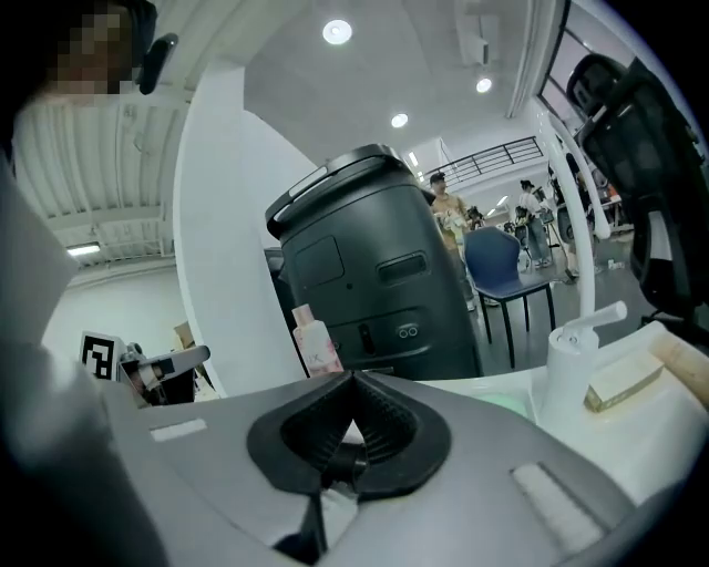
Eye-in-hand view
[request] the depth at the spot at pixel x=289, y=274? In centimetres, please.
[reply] 54.3
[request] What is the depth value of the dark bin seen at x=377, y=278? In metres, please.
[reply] 0.418
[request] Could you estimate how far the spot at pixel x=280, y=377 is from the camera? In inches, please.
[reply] 17.1
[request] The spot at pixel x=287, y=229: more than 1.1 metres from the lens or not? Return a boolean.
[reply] False
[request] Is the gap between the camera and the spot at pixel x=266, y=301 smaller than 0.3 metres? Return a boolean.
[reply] False
